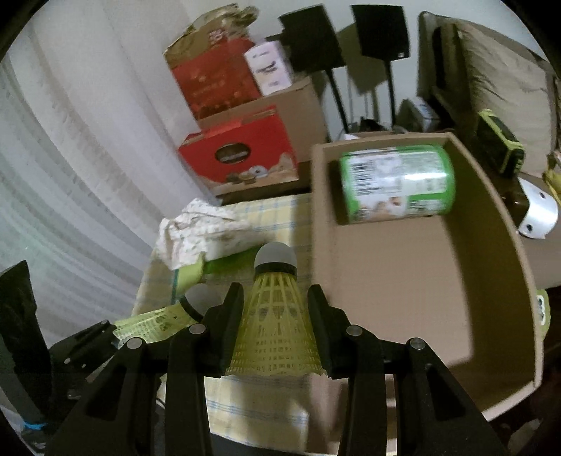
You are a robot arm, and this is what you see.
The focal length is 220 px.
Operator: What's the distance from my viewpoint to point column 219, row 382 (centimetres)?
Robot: 23.1
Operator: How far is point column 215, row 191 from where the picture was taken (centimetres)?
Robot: 74.4
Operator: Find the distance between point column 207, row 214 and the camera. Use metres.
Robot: 0.368
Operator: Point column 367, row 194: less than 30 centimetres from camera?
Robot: yes
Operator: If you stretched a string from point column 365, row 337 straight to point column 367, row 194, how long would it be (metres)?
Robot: 0.193
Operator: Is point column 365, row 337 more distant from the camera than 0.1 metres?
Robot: no
